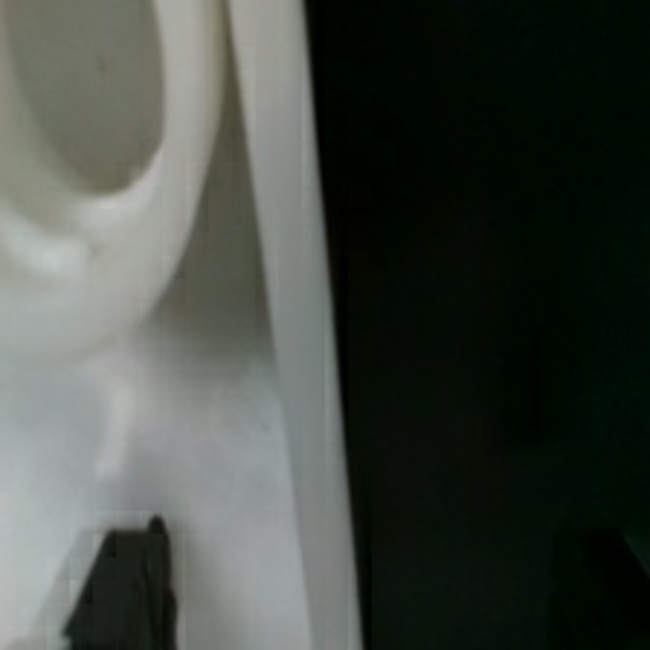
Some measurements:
Input: In this image, is the spot at (230, 422) over 20 cm away from the camera?
Output: No.
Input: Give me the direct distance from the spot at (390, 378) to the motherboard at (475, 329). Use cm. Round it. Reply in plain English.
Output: I can't tell, because I don't see any motherboard.
Input: How far does the camera sit from the spot at (143, 132)? Use cm. Round it. Reply in plain English.
Output: Approximately 7 cm.
Input: Where in the image can you see a panel?
Output: (204, 378)
